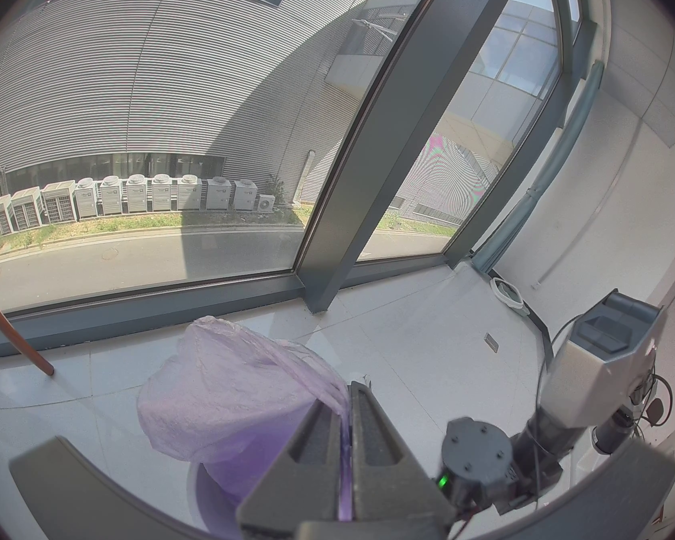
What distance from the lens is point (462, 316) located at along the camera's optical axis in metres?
1.125

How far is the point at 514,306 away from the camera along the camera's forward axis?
1.737 m

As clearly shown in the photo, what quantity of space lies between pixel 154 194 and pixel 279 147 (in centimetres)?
28.0

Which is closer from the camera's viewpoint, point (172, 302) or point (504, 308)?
point (172, 302)

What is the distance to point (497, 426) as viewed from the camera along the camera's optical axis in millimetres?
584

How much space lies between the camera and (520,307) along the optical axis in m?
1.729

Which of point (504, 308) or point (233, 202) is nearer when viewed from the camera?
point (233, 202)

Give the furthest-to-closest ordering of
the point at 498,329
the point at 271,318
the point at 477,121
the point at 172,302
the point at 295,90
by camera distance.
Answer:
the point at 498,329 > the point at 477,121 > the point at 271,318 > the point at 172,302 > the point at 295,90

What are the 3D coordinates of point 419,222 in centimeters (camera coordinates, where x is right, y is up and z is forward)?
(44.4, 26.1, 107.4)

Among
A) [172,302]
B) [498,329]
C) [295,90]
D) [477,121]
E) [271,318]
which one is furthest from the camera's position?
[498,329]

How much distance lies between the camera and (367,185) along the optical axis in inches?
18.07

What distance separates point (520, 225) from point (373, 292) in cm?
201.3

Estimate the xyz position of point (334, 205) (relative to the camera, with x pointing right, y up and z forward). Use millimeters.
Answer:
(-8, 169, 539)

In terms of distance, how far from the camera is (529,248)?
75.80 inches

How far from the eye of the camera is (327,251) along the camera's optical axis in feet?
1.904

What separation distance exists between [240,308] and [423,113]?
0.653 metres

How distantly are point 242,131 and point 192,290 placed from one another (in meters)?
0.404

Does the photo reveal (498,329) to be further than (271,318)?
Yes

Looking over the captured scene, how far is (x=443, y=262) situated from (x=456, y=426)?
52.91 inches

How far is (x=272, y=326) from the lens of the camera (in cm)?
57.8

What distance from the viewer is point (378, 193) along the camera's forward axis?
44.4cm

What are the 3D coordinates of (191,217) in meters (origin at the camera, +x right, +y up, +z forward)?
(-0.326, 0.119, 0.405)

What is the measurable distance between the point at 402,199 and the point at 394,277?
42.4 cm
